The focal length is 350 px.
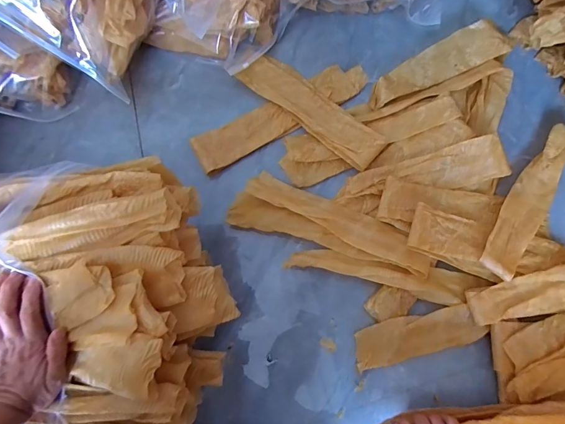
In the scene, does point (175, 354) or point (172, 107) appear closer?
point (175, 354)

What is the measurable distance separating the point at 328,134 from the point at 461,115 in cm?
25.8

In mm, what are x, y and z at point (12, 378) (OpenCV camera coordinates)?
(-294, 184, 417)

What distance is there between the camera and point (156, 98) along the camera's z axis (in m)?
0.725

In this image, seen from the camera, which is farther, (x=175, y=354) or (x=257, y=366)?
(x=257, y=366)

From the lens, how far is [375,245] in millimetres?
587

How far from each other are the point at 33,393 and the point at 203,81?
1.937 feet

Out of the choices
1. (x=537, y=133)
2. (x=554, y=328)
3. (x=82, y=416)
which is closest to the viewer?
(x=82, y=416)

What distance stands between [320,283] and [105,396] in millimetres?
335

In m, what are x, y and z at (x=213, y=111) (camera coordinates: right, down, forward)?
(-0.139, -0.209, 0.742)

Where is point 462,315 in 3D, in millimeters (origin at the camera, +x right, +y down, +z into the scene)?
(300, 171, 544)

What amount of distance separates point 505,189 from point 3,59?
949 millimetres

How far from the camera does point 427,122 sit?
0.642m

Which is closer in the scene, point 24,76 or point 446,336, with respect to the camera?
point 446,336

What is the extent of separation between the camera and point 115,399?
16.69 inches

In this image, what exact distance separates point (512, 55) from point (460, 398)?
71.3 centimetres

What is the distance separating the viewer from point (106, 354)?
414 mm

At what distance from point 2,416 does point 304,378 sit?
1.221 feet

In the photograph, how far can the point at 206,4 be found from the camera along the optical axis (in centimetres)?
65.8

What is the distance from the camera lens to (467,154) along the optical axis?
0.612m

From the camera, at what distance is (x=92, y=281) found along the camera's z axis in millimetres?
409

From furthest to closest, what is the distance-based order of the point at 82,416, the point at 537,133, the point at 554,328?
the point at 537,133 → the point at 554,328 → the point at 82,416

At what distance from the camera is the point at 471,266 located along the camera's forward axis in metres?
0.561
